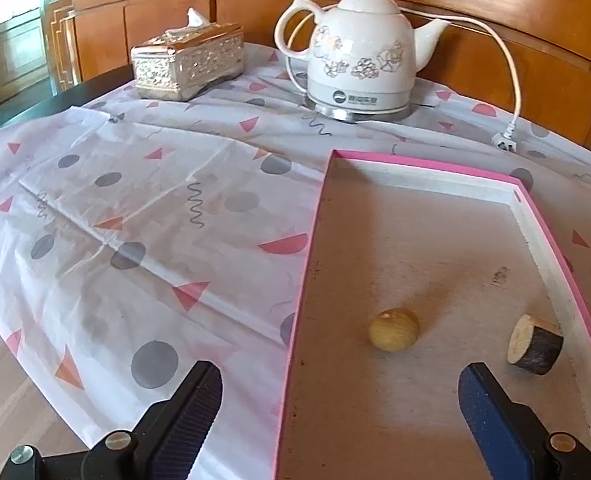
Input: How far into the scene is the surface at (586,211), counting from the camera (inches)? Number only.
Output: 12.9
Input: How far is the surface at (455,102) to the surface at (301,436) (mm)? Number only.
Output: 513
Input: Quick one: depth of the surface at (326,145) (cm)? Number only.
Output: 39.4
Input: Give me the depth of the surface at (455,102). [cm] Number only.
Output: 49.7
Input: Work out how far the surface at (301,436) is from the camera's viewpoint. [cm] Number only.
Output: 16.7
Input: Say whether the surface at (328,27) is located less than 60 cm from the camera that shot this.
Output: yes
